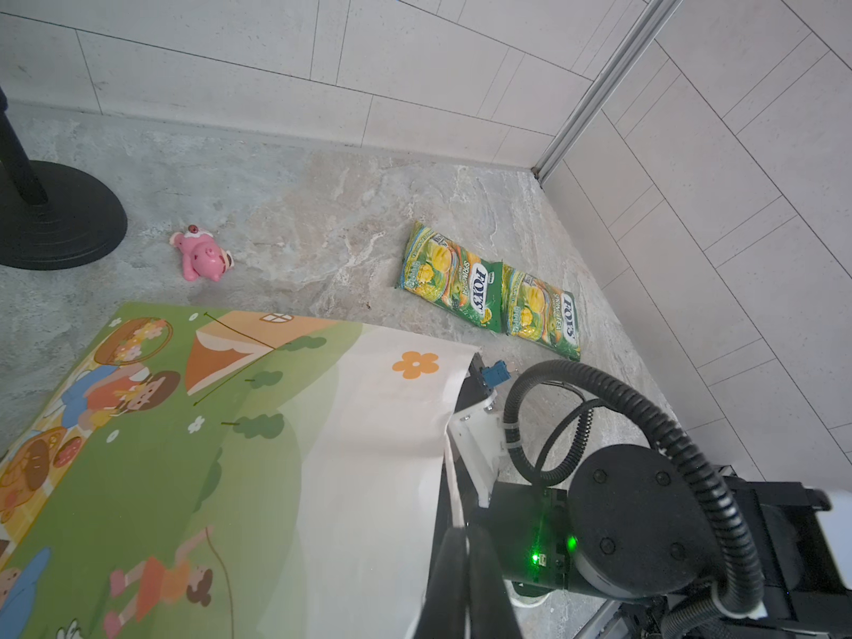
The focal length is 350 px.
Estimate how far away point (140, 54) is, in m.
0.404
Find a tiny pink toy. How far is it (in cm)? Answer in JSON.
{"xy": [205, 260], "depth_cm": 37.6}
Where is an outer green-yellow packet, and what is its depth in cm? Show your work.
Location: (447, 273)
Opposite edges: (405, 252), (501, 301)
Apparent size = √((501 − 405)² + (301 − 252)²) = 108 px
True size ≈ 17.2 cm
Distance from the camera = focal length × true size ÷ apparent size = 350 × 17.2 ÷ 108 = 55.7 cm
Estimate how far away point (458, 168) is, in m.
0.717
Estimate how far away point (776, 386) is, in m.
0.622
